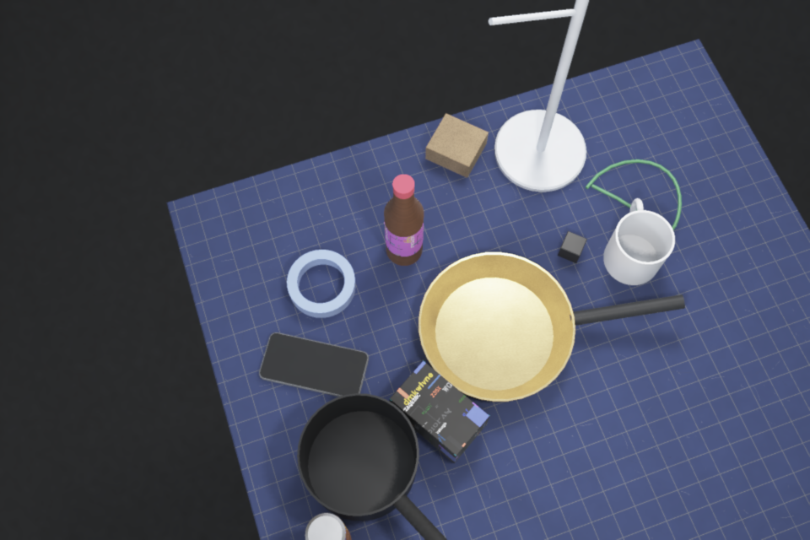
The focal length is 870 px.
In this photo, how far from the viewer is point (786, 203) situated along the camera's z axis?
1.457m

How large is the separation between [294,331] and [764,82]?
75.25 inches

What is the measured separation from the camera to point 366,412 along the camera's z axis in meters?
1.324

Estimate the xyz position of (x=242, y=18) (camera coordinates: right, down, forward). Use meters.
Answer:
(-0.511, -0.793, 2.735)

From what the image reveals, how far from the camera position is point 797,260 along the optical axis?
1419 mm

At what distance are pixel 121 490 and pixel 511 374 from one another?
1288mm

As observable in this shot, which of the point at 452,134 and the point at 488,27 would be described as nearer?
the point at 452,134

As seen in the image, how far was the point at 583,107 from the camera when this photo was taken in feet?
5.013

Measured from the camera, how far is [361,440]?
51.50 inches

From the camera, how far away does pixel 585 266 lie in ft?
4.646

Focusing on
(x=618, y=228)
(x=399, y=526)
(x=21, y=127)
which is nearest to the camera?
(x=399, y=526)

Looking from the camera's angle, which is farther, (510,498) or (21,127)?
(21,127)

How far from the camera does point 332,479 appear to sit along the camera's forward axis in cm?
128.6

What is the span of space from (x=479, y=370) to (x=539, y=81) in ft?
4.978

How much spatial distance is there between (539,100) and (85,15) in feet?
5.926

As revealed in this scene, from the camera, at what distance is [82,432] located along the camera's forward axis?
2251 millimetres

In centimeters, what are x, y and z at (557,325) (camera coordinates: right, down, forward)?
(23.9, 8.7, 136.4)
